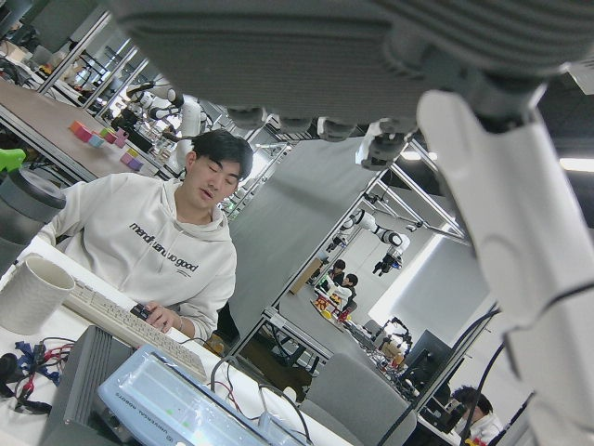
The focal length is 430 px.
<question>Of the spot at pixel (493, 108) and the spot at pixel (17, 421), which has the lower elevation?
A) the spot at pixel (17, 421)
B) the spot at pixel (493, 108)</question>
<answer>A</answer>
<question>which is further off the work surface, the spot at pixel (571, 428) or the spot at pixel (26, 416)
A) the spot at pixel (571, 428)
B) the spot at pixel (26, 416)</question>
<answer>A</answer>
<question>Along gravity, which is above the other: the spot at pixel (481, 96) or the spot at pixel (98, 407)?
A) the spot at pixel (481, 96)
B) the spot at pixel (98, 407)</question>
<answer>A</answer>
